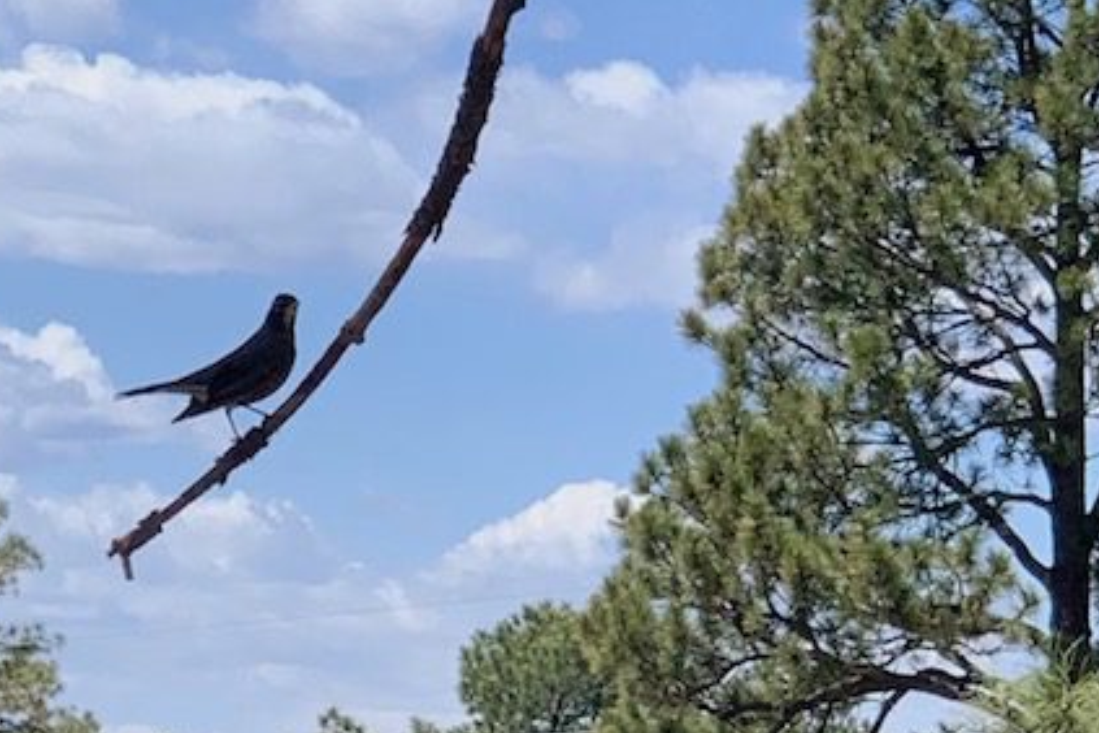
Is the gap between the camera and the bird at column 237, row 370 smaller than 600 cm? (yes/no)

yes

